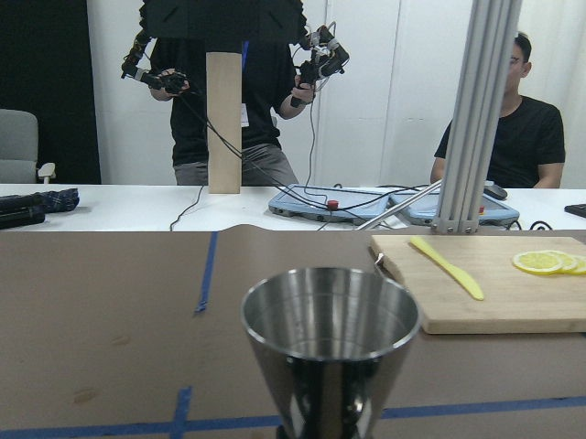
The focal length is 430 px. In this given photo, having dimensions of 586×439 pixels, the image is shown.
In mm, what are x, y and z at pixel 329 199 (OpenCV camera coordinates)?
(97, -60, 1153)

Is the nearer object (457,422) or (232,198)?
(457,422)

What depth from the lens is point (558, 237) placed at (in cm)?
67.4

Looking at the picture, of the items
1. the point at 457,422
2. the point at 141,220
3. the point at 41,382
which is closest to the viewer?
the point at 457,422

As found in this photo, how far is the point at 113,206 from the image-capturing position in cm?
112.2

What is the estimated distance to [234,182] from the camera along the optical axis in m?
1.273

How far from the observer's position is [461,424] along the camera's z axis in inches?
12.58

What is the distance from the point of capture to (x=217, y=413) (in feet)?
1.054

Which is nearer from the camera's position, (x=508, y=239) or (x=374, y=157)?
(x=508, y=239)

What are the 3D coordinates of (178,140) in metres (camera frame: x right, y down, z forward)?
(-0.435, -0.307, 1.604)

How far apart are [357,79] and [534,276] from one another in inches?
85.60

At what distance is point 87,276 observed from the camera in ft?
1.711

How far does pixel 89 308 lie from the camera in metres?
0.455

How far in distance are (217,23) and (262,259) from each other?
794 mm

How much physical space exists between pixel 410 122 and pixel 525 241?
6.988 ft

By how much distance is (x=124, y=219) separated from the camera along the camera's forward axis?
1033mm

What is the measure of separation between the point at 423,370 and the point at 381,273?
0.170 m

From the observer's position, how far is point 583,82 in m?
2.285

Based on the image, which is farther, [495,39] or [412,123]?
[412,123]

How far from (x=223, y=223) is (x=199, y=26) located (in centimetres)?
53.1

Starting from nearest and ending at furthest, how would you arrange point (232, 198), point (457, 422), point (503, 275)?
1. point (457, 422)
2. point (503, 275)
3. point (232, 198)

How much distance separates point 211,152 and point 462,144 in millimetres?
769

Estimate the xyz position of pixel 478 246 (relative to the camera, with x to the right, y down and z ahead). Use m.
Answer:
(0.268, 0.036, 0.618)
